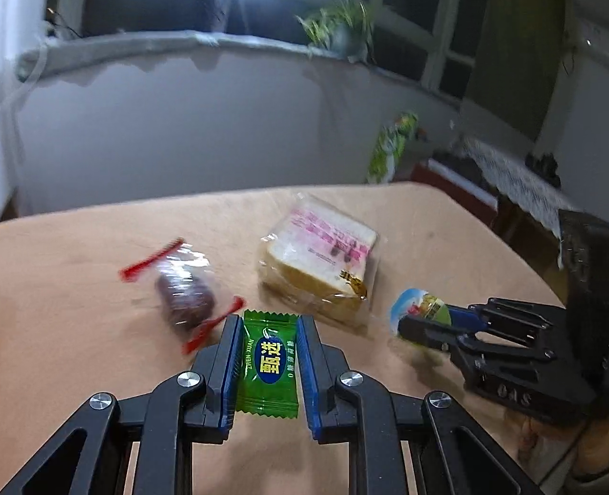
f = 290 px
- depth of the spot at pixel (104, 408): 2 inches.
- range to the spot at pixel (311, 91): 29 inches.
- est. distance the spot at pixel (211, 176) to the spot at pixel (303, 190): 17 inches.
- closest to lens, the spot at pixel (211, 176) or the spot at pixel (303, 190): The spot at pixel (303, 190).
